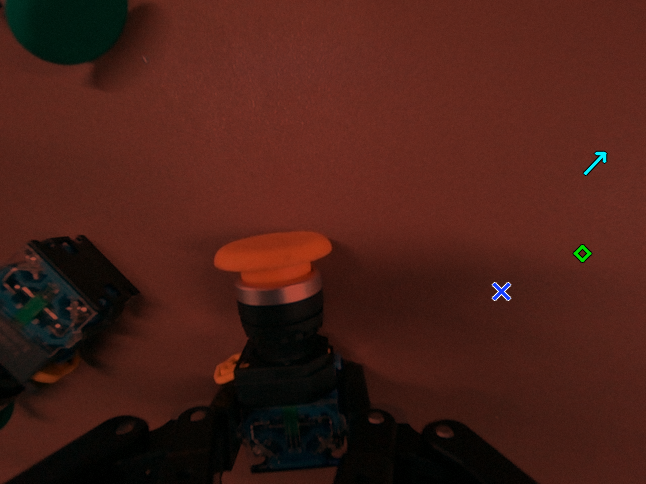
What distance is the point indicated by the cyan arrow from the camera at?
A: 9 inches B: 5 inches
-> B
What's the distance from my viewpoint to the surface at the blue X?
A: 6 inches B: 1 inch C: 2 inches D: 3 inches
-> A
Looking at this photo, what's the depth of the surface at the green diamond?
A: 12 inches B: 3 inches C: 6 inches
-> C
